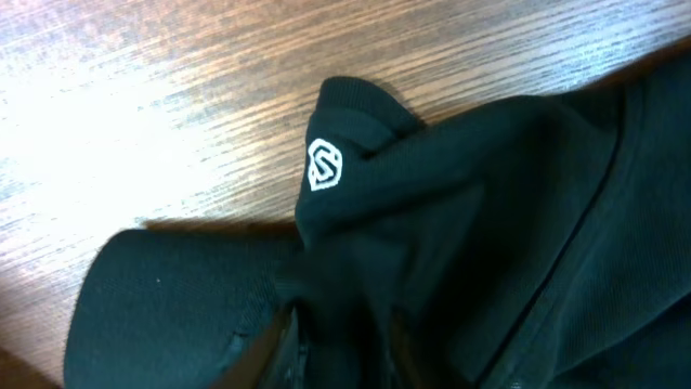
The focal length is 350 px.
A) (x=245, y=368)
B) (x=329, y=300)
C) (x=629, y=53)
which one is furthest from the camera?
(x=629, y=53)

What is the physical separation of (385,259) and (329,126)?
51mm

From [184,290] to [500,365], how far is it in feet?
0.368

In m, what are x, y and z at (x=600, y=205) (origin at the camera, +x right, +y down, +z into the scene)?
(0.091, 0.004, 0.125)

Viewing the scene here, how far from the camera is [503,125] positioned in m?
0.130

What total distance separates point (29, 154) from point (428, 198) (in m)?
0.150

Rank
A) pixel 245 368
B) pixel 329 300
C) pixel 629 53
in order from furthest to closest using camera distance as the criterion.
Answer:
pixel 629 53 > pixel 329 300 > pixel 245 368

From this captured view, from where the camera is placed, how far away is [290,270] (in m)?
0.117

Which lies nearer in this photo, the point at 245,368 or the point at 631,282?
the point at 245,368

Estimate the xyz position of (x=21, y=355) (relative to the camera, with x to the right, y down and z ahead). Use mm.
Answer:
(-138, 69, 148)

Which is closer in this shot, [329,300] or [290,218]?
[329,300]

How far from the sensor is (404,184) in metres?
0.127

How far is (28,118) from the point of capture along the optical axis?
0.128m

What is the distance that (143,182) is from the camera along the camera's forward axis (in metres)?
0.137

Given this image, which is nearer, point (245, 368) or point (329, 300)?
point (245, 368)

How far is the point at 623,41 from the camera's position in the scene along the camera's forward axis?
139mm

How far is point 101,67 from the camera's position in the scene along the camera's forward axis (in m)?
0.126

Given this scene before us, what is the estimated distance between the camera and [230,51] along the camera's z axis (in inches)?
5.06

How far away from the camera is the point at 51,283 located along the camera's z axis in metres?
0.143

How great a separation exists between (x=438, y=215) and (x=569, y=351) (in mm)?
70

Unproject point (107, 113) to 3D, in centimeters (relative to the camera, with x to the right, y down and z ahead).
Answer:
(-8.8, -3.0, 13.0)

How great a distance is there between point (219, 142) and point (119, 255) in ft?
0.178

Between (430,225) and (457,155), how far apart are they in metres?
0.028
